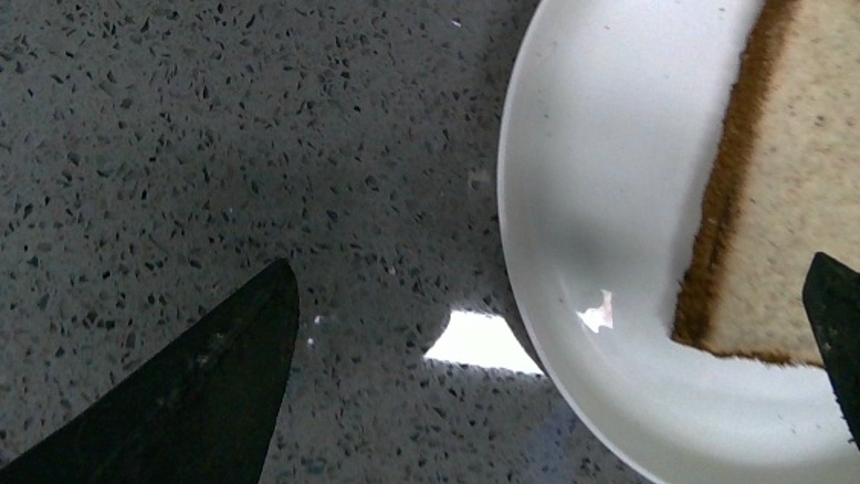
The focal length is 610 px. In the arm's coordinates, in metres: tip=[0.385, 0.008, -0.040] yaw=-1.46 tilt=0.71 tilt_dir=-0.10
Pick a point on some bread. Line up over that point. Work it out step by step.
Bread: at (847, 158)
Going straight down, the gripper lands at: (483, 272)
Offset right in the picture ≈ 0.097 m
Offset up in the picture ≈ 0.031 m
Picture right, in the arm's axes = (cos(yaw), sin(yaw)) = (cos(-1.46), sin(-1.46)) = (0.111, -0.994)
Picture up, in the arm's axes = (-sin(yaw), cos(yaw)) = (0.994, 0.111)
Move = offset right × picture right + offset up × picture up = 0.097 × (0.111, -0.994) + 0.031 × (0.994, 0.111) = (0.042, -0.093) m
Target = tip + move = (0.385, 0.008) + (0.042, -0.093) = (0.427, -0.085) m
Length of the move = √(0.042² + (-0.093)²) = 0.102 m
Lined up to begin with (within 0.02 m)? 0.102 ≥ 0.02, so no
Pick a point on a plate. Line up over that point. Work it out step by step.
Plate: at (636, 35)
Going straight down, the gripper lands at: (483, 272)
Offset right in the picture ≈ 0.042 m
Offset up in the picture ≈ 0.066 m
Picture right, in the arm's axes = (cos(yaw), sin(yaw)) = (cos(-1.46), sin(-1.46)) = (0.111, -0.994)
Picture up, in the arm's axes = (-sin(yaw), cos(yaw)) = (0.994, 0.111)
Move = offset right × picture right + offset up × picture up = 0.042 × (0.111, -0.994) + 0.066 × (0.994, 0.111) = (0.070, -0.034) m
Target = tip + move = (0.385, 0.008) + (0.070, -0.034) = (0.455, -0.026) m
Length of the move = √(0.070² + (-0.034)²) = 0.078 m
Lined up to begin with (within 0.02 m)? 0.078 ≥ 0.02, so no
